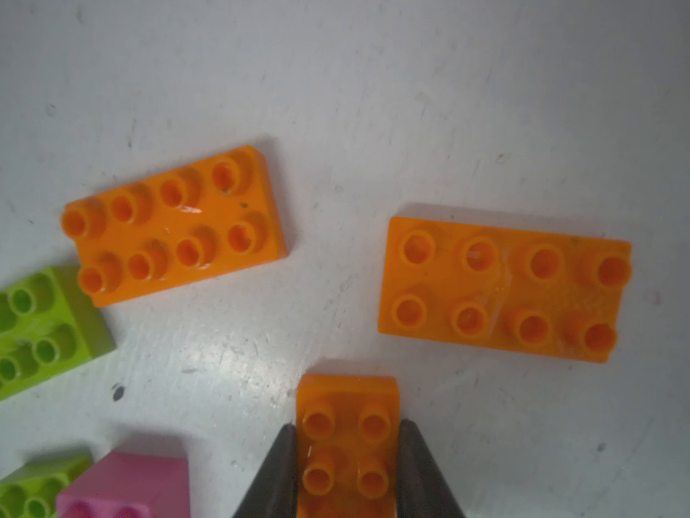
Q1. If your eyes travel up the frame, which of the pink square or the green brick at (32, 331) is the final one they meet? Format: JSON
A1. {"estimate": "the green brick"}

Q2. Scanning sideways across the image, starting from which edge, left or right, would the pink square turn up sooner? Format: JSON
A2. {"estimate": "left"}

Q3. If the orange brick at (487, 286) is handed over to where the green brick at (32, 331) sits, which way does it travel in the image, right or left? Format: JSON
A3. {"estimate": "left"}

Q4. If the robot finishes with the green brick at (32, 331) and moves on to the orange brick at (487, 286), is its sideways motion in the image to the left or right? Format: JSON
A4. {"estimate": "right"}

Q5. If the robot turns its camera a little to the right, does the pink square move toward the middle of the view? Format: JSON
A5. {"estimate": "no"}

